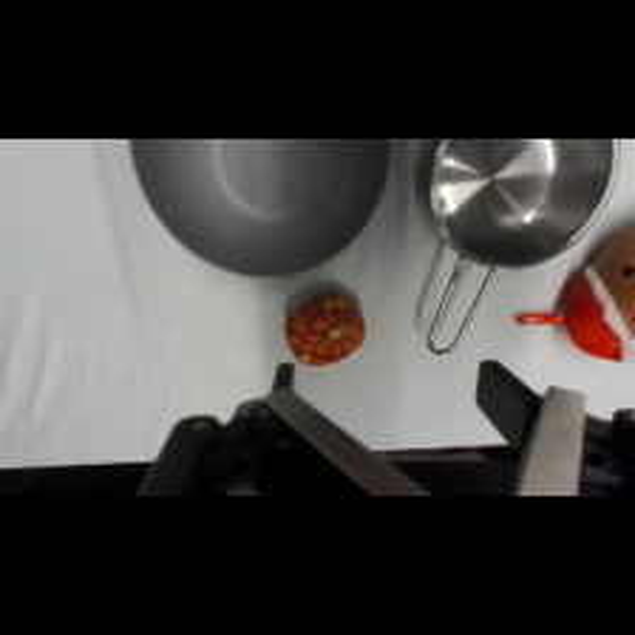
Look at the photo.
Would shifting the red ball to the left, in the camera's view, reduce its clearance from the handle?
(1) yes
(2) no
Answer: (2)
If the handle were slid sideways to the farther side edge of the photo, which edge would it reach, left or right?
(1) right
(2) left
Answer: (2)
